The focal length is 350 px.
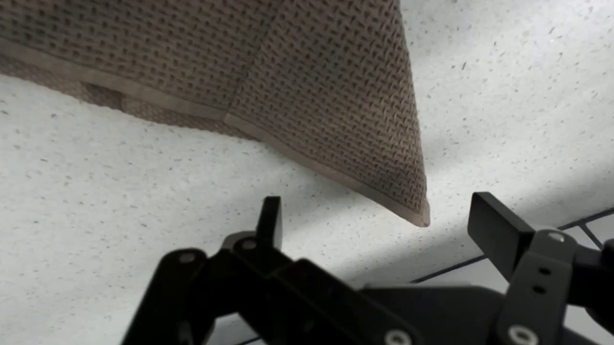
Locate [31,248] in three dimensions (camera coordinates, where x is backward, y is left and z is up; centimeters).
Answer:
(-23.8, 19.0, -5.4)

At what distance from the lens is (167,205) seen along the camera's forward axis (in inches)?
9.12

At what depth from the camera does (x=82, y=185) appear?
208mm

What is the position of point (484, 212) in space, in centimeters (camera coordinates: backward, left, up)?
(-14.9, -7.4, -1.9)

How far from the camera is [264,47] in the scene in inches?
6.08

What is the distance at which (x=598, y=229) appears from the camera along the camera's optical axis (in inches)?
12.96

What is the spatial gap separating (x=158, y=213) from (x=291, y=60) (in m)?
0.15

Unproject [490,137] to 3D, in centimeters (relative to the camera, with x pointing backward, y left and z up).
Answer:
(-23.9, -12.3, 2.1)

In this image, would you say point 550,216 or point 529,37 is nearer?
point 529,37

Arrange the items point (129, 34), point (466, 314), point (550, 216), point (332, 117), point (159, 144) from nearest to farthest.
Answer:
point (466, 314) < point (129, 34) < point (332, 117) < point (159, 144) < point (550, 216)

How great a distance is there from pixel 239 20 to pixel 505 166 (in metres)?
0.22

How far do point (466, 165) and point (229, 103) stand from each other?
0.577ft

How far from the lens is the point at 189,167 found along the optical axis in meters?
0.21

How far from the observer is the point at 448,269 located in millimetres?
361

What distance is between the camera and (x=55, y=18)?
0.451 ft

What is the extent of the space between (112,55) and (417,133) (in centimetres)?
15.3

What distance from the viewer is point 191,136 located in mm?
197

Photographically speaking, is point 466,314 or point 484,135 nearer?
point 466,314

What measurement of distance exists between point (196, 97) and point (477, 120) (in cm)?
17.2

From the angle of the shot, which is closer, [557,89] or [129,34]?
[129,34]

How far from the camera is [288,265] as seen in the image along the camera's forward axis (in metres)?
0.10

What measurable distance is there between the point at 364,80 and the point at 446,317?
10.8 cm

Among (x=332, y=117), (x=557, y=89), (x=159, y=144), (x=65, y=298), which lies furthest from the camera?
(x=65, y=298)
